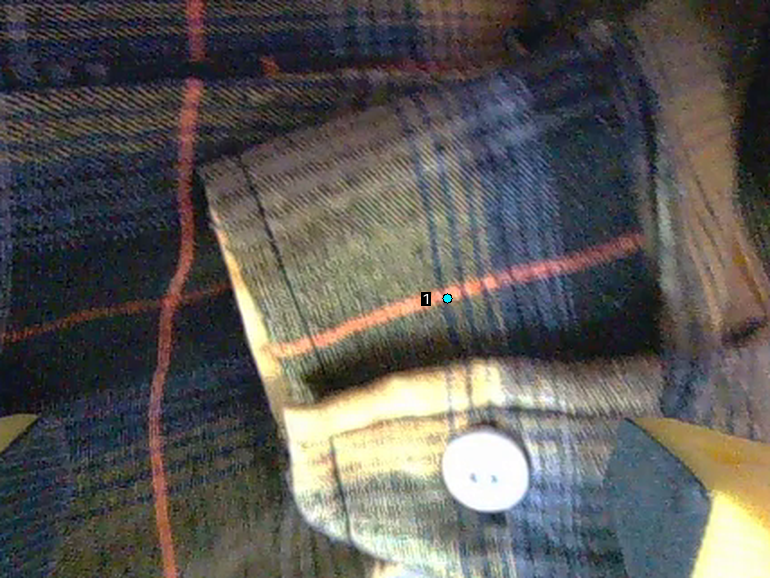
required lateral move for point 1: right
